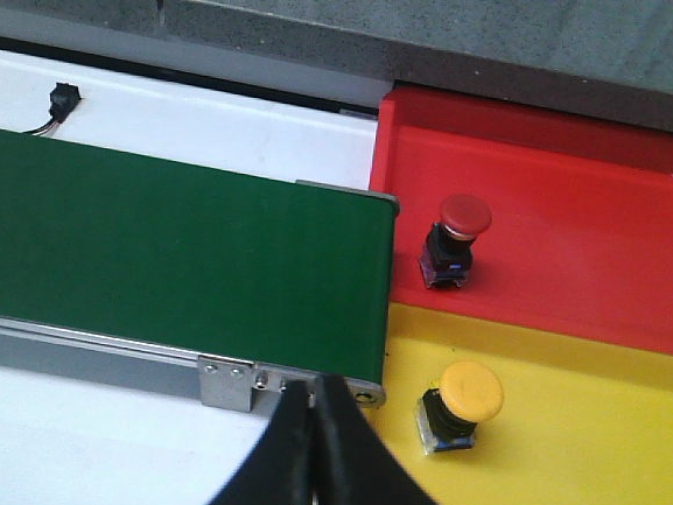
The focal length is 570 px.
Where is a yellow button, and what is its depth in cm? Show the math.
Location: (470, 387)
Endpoints: (453, 364), (489, 418)
Span in the image = sqrt((489 - 453)^2 + (418 - 364)^2) = 65 px
Physical span: about 3.6 cm
Depth = focal length * physical span / span in the image = 570 * 3.6 / 65 = 31.6 cm
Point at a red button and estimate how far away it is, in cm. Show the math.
Location: (468, 215)
Endpoints: (441, 215), (490, 215)
Span in the image = 490 - 441 = 49 px
Physical span: about 3.5 cm
Depth = focal length * physical span / span in the image = 570 * 3.5 / 49 = 40.7 cm
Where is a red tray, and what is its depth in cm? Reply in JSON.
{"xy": [581, 255], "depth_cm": 49.9}
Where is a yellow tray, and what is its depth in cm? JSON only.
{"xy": [576, 472], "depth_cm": 38.7}
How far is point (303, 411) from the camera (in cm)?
9.7
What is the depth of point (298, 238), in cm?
39.4
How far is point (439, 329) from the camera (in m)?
0.428
